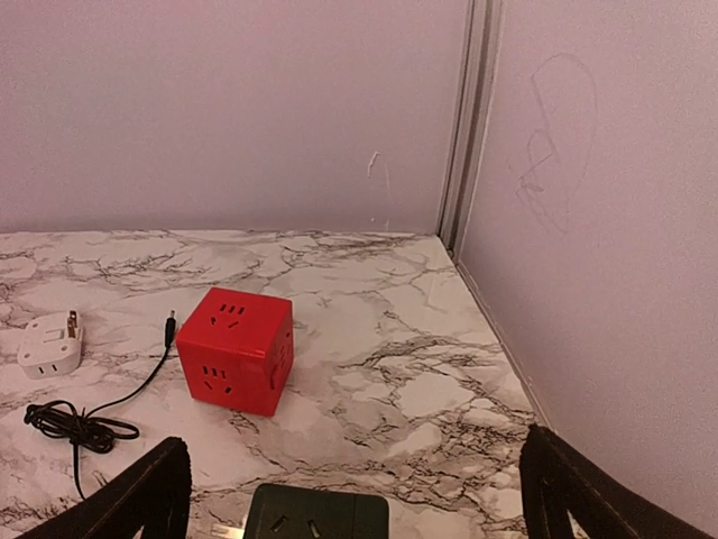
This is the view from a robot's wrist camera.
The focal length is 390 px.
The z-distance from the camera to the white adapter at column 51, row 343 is 24.4 cm.
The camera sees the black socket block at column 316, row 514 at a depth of 13.3 cm.
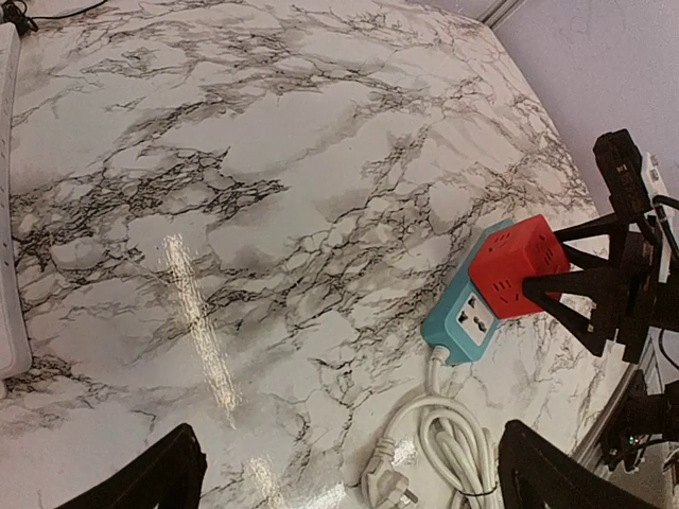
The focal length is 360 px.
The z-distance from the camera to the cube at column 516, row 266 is 24.9 cm.
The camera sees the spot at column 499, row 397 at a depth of 30.7 cm.
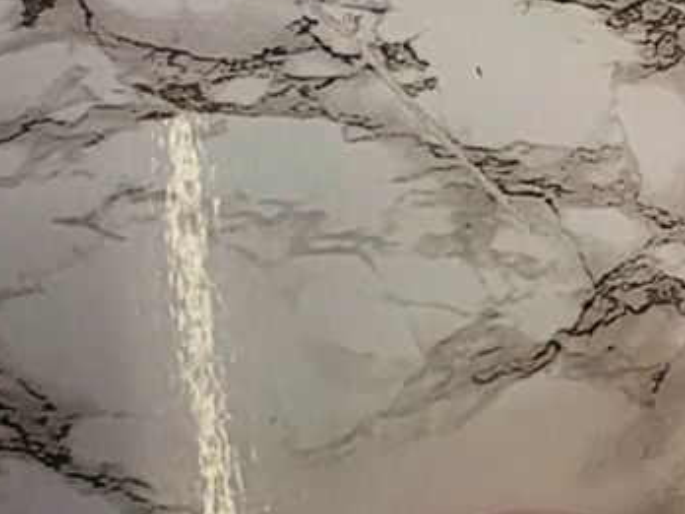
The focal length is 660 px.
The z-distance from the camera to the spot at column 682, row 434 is 13.3 cm.
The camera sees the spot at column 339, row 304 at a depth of 11.2 cm.
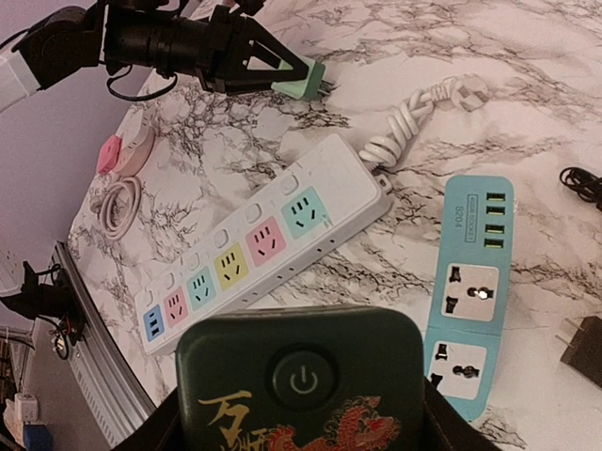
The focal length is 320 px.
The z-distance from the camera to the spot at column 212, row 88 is 30.7 cm.
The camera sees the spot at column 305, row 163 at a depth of 27.4 cm.
